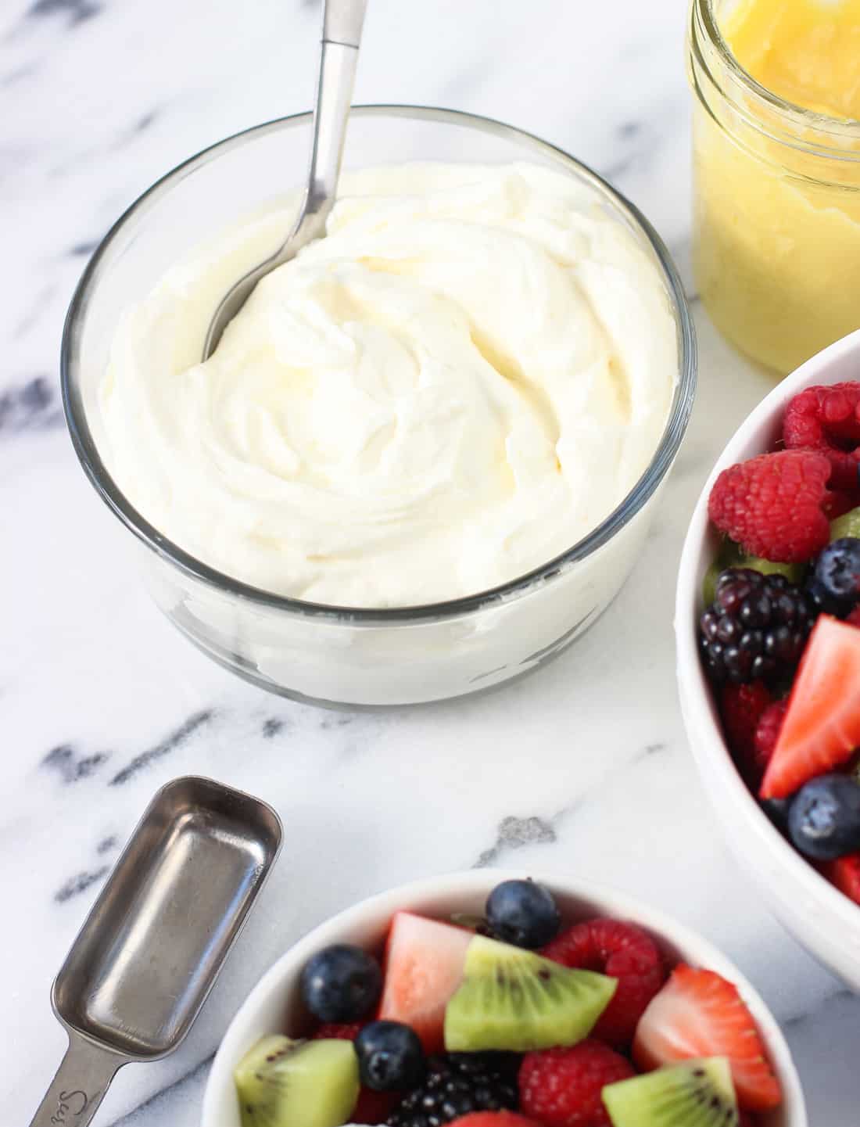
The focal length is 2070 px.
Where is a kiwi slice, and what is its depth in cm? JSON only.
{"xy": [522, 1001], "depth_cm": 36.2}
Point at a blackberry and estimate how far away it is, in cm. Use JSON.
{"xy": [754, 626], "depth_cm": 37.1}
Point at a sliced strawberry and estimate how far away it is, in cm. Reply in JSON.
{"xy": [707, 1034], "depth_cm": 36.2}
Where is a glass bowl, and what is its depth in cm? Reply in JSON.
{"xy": [296, 625], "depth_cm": 40.8}
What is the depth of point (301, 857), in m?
0.44
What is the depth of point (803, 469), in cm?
38.1
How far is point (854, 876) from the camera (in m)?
0.36
